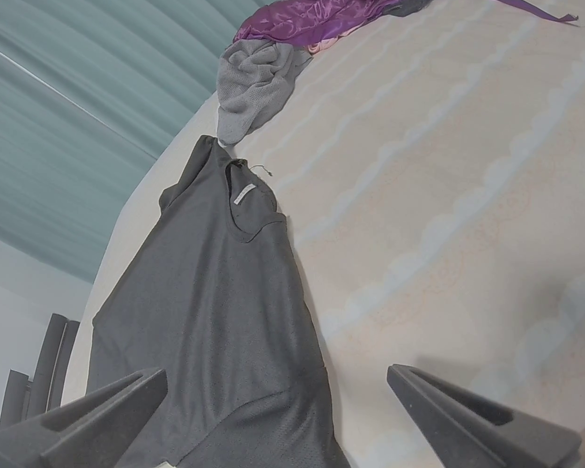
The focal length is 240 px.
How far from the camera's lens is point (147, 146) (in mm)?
1495

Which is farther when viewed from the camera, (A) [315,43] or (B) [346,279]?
(A) [315,43]

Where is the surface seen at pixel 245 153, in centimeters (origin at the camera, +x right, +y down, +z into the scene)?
(-7.2, -12.5, 36.6)

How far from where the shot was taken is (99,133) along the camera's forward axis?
1.308 m

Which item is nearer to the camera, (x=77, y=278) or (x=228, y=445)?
(x=228, y=445)

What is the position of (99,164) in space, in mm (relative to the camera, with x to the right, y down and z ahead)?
(-1401, -538, 1440)

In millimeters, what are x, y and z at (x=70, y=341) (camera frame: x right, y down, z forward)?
(-2008, 953, 1534)

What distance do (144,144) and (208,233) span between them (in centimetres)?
162.0

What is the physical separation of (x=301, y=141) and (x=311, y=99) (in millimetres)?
94

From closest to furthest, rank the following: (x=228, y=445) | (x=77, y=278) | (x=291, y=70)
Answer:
1. (x=228, y=445)
2. (x=291, y=70)
3. (x=77, y=278)

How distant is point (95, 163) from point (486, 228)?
209.0cm

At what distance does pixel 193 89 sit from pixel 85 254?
1.839 m

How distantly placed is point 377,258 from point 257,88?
0.331 metres

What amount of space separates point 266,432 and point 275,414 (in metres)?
0.014

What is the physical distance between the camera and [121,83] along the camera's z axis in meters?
1.173

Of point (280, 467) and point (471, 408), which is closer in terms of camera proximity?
point (471, 408)

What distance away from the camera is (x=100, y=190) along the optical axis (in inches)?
61.40

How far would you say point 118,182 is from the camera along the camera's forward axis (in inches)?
62.10

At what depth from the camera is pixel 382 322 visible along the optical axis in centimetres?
12.8

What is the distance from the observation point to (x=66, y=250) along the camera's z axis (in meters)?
1.748

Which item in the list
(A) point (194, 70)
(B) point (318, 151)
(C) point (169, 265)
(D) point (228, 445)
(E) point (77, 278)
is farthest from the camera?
(E) point (77, 278)

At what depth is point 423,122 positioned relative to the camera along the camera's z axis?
0.178 meters

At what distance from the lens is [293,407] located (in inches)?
4.85
